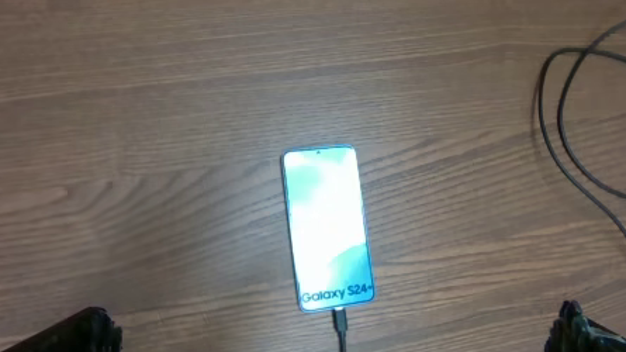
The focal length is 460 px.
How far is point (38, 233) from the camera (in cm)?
40.6
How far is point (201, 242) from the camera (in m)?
0.433
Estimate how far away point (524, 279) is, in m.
0.497
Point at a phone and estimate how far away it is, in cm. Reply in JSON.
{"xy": [324, 192], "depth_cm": 45.9}
